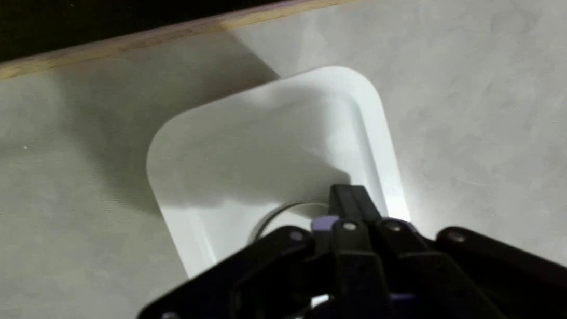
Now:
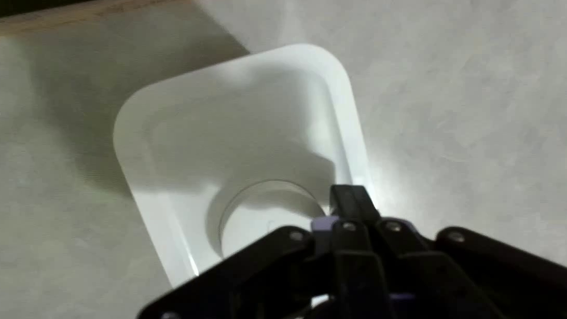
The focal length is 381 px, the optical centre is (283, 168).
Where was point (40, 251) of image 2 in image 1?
[63, 280]
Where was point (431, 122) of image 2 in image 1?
[453, 147]
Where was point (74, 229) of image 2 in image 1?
[97, 258]
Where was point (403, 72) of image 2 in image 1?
[424, 97]
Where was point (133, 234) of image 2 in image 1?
[154, 263]
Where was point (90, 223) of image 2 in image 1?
[112, 252]
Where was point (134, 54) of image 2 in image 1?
[156, 86]
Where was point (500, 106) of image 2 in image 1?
[523, 129]
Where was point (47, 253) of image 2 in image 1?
[70, 283]
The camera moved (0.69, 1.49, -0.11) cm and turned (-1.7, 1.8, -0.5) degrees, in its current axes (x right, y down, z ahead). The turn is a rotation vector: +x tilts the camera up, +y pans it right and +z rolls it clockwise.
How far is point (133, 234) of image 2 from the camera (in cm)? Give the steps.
Match in image 1: (154, 263)
Lens distortion: small
Corrected for the turn = (154, 263) rotated by (1.7, -1.8, 0.5) degrees = (141, 251)
Shift in y = 251 - 234 = 17 px
Pixels from centre = 251 - 168 = 83 px
Depth = (focal length * move down - pixels from centre * move ahead) / shift = (381 * 1.49 - 83 * (-0.11)) / 17 = (567.69 - (-9.13)) / 17 = 576.82 / 17 = 33.9 cm
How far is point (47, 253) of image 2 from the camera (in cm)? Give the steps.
Match in image 1: (70, 283)
Lens distortion: small
Corrected for the turn = (70, 283) rotated by (1.7, -1.8, 0.5) degrees = (55, 271)
Shift in y = 271 - 253 = 18 px
Pixels from centre = 271 - 168 = 103 px
Depth = (focal length * move down - pixels from centre * move ahead) / shift = (381 * 1.49 - 103 * (-0.11)) / 18 = (567.69 - (-11.33)) / 18 = 579.02 / 18 = 32.2 cm
